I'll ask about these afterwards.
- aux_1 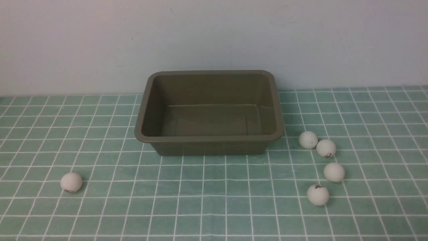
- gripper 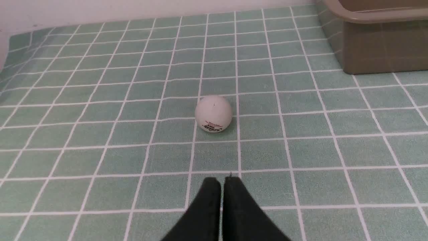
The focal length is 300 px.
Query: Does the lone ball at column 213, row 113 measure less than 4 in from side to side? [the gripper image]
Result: Yes
